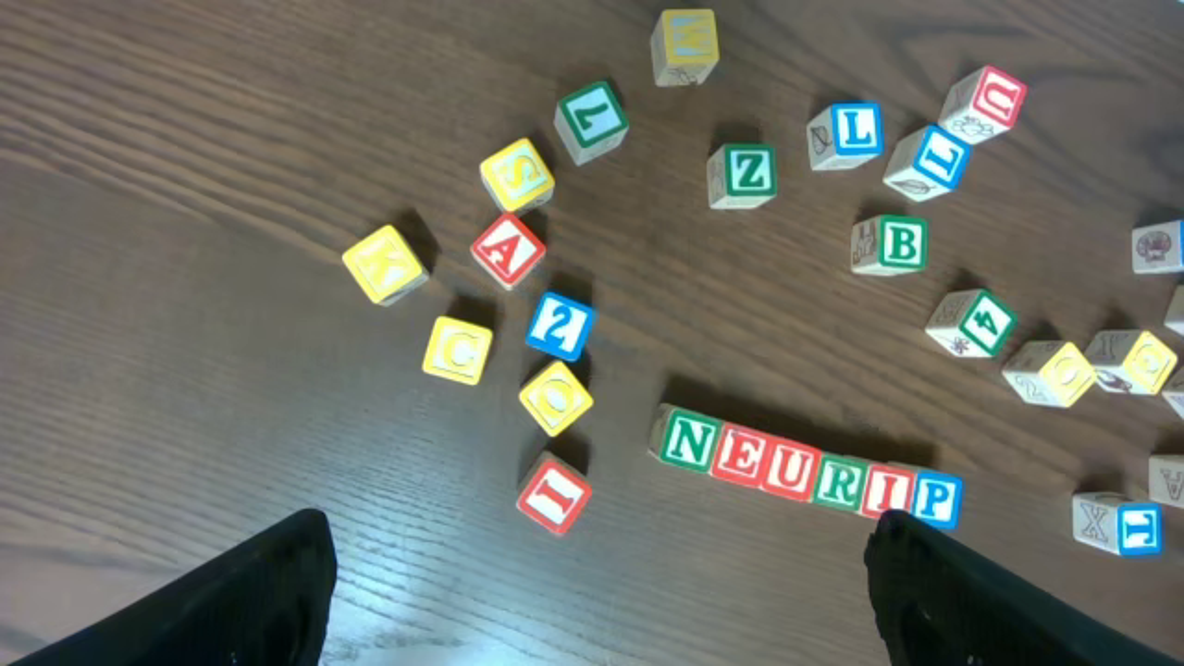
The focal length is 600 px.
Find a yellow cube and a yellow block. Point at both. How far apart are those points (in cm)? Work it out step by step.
Yellow cube: pixel (557, 398), depth ≈ 31.8 cm
Yellow block: pixel (463, 341), depth ≈ 31.1 cm
Difference across the image ≈ 5.7 cm
Depth difference = 31.8 - 31.1 = 0.7 cm
Distance = sqrt(difference across the image^2 + depth difference^2) = sqrt(5.7^2 + 0.7^2) = 5.7 cm
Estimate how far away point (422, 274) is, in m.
0.315
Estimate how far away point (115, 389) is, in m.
0.315
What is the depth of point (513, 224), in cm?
31.5
